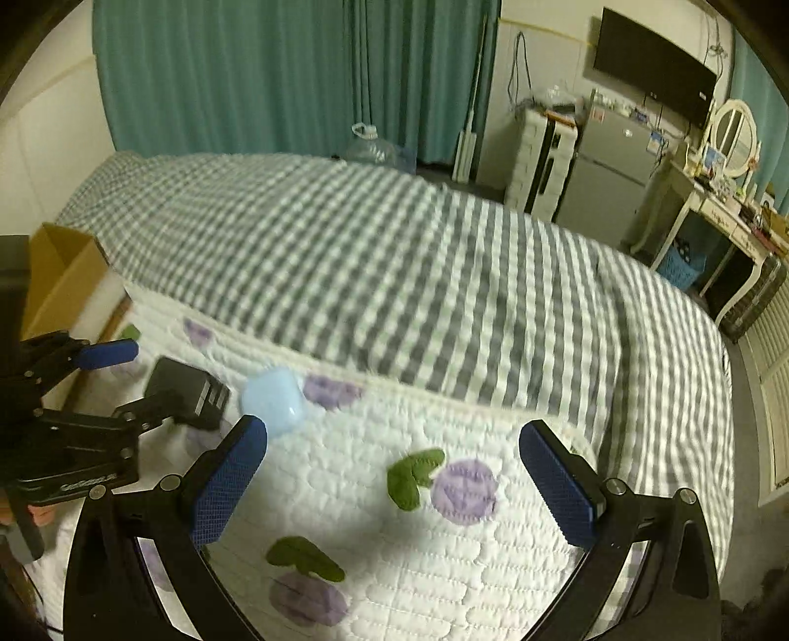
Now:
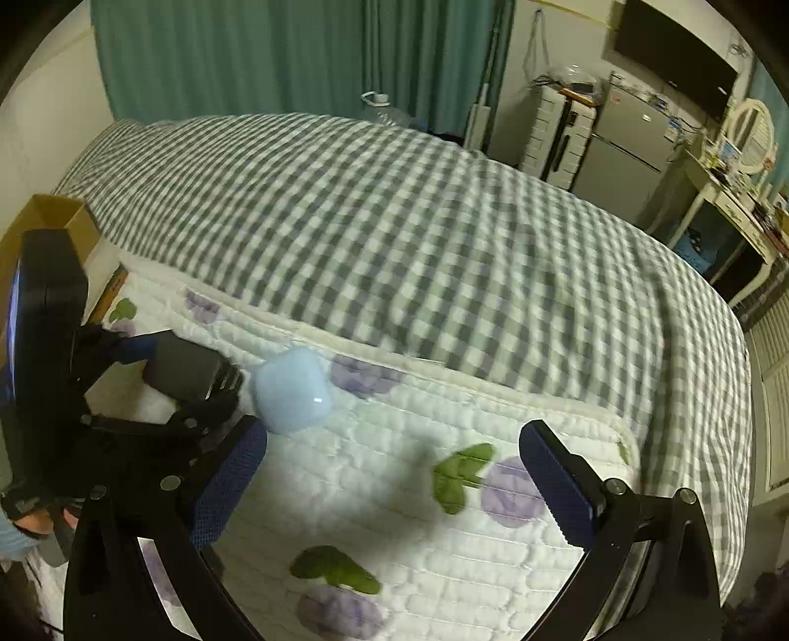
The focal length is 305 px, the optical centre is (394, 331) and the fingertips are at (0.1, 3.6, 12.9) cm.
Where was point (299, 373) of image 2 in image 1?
[278, 389]
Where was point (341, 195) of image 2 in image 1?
[317, 234]
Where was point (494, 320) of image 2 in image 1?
[445, 341]
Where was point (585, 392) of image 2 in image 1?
[534, 402]
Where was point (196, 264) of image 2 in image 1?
[192, 295]
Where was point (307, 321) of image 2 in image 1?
[286, 345]
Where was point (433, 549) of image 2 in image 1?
[389, 542]
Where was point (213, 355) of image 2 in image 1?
[203, 374]
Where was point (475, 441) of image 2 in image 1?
[426, 446]
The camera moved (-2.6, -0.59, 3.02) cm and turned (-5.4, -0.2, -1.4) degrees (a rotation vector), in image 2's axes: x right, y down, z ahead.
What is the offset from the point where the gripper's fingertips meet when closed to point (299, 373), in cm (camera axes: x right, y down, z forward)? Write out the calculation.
Match in image 1: (278, 389)
Lens distortion: too large to triangulate
Estimated depth: about 17.1 cm
Right of the camera: about -5.5 cm
Down from the camera: about 2.5 cm
Offset = (right, down, depth) - fingertips = (-5.5, 2.5, 17.1) - (0.1, 3.6, 12.9) = (-5.6, -1.1, 4.2) cm
If I closed now, would that point be between the fingertips? no
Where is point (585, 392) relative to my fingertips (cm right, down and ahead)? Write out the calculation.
Match in image 1: (534, 402)
Lens distortion: too large to triangulate
Estimated depth: about 16.7 cm
Right of the camera: about 12.4 cm
Down from the camera: about 4.0 cm
Offset = (right, down, depth) - fingertips = (12.4, 4.0, 16.7) - (0.1, 3.6, 12.9) = (12.3, 0.4, 3.8) cm
If I closed now, would that point be between the fingertips? no
